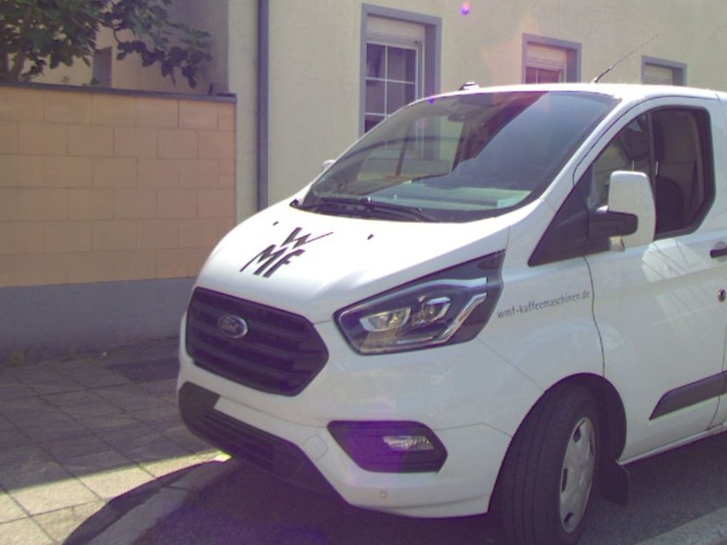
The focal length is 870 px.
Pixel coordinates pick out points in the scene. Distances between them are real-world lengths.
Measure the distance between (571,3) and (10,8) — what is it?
6.76 m

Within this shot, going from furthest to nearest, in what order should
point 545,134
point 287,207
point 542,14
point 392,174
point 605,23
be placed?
point 605,23
point 542,14
point 545,134
point 392,174
point 287,207

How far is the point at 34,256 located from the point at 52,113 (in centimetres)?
109

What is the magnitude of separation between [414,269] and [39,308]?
456 centimetres

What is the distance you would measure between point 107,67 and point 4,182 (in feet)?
14.3

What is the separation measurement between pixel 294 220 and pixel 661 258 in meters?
1.64

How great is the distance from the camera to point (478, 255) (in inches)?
130

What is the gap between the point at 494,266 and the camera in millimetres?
3213

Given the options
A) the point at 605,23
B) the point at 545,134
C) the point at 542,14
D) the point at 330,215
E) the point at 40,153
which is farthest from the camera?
the point at 605,23

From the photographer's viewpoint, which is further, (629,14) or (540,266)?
(629,14)

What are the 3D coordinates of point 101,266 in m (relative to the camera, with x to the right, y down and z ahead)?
(-2.13, -0.06, 7.19)

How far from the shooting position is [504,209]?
3.42 m

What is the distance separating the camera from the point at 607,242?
3.57 meters

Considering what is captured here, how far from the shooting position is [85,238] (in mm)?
7101

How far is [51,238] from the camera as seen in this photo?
6.94 meters

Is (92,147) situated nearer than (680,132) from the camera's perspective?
No

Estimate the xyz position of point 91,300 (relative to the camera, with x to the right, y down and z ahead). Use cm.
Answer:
(-219, 21, 713)

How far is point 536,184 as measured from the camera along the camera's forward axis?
11.4 ft

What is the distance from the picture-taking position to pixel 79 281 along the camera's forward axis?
709 cm

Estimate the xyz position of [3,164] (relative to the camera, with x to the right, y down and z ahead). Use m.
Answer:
(-2.74, -0.80, 6.67)

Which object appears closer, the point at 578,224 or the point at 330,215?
the point at 578,224

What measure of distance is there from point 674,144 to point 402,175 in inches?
57.9

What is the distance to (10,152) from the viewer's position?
6.68 m
